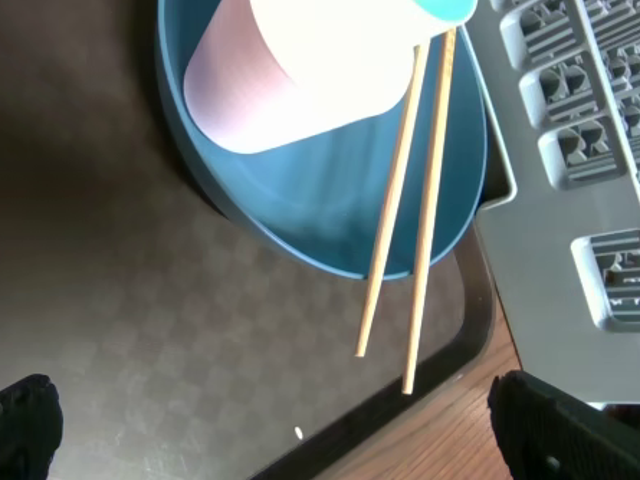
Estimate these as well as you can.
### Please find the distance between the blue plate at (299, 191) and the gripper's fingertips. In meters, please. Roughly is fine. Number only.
0.17

